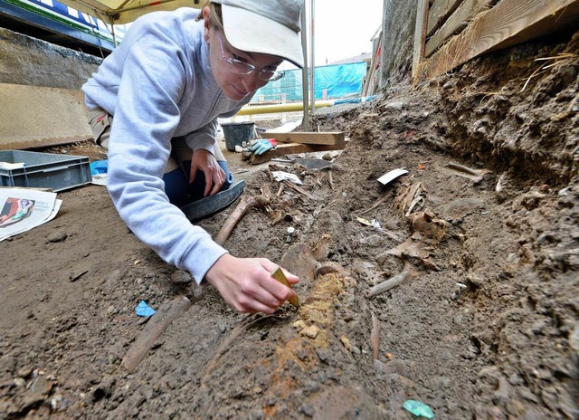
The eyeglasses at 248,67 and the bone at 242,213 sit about 569 mm from each other.
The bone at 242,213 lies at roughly 1173 mm from the camera.
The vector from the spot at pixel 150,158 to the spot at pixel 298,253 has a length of 453 mm.
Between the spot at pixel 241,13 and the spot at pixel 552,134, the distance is 752 mm.
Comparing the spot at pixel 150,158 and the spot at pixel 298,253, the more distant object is the spot at pixel 298,253.
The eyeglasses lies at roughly 712 mm from the camera.
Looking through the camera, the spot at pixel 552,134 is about 755 mm away.
